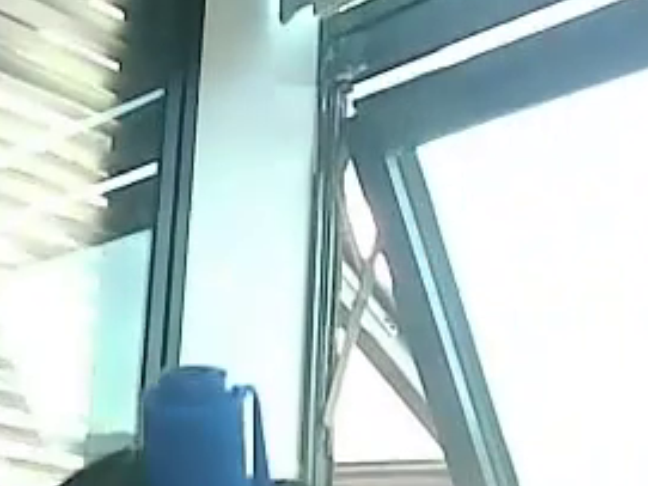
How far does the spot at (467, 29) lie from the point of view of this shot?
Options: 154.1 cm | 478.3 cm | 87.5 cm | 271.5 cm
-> 87.5 cm
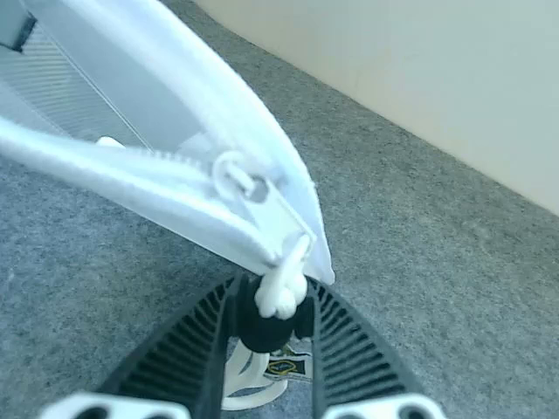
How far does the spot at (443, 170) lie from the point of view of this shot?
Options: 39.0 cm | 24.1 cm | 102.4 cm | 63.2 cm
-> 39.0 cm
